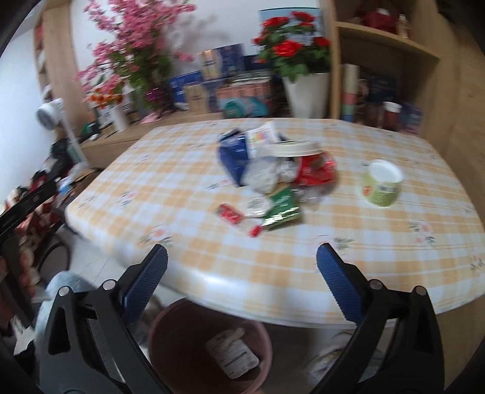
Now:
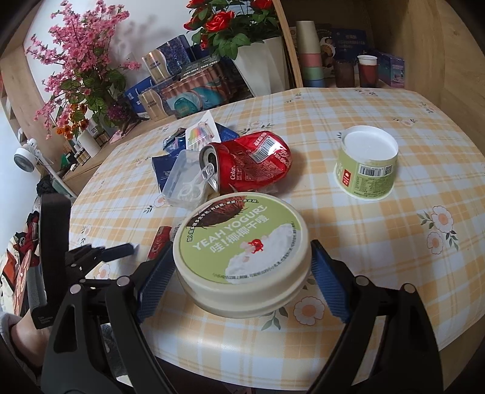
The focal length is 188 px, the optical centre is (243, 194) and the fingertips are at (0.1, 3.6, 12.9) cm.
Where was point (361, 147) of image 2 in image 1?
[380, 173]
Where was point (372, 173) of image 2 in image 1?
[385, 189]
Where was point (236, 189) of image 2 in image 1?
[306, 182]
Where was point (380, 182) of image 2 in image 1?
[388, 196]
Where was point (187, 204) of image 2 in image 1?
[256, 188]
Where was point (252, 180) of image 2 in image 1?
[316, 178]
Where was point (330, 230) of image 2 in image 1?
[356, 219]
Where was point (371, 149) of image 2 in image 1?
[385, 176]
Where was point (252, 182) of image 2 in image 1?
[316, 180]
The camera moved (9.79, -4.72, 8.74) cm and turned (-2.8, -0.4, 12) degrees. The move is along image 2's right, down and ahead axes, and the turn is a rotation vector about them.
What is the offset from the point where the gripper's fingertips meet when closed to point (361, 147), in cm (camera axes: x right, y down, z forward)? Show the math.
In image 1: (380, 173)
Lens distortion: too large to triangulate
Depth ≈ 17.0 cm
Right of the camera ≈ 12.9 cm
Down from the camera ≈ -5.1 cm
Offset = (right, down, depth) - fingertips = (12.9, -5.1, 17.0) - (0.1, 3.6, 12.9) = (12.8, -8.7, 4.1) cm
Between the fingers? no
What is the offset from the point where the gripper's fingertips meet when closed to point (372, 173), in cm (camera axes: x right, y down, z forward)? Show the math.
In image 1: (385, 189)
Lens distortion: too large to triangulate
Depth ≈ 15.6 cm
Right of the camera ≈ 13.2 cm
Down from the camera ≈ -2.1 cm
Offset = (right, down, depth) - fingertips = (13.2, -2.1, 15.6) - (0.1, 3.6, 12.9) = (13.1, -5.7, 2.7) cm
Between the fingers? no
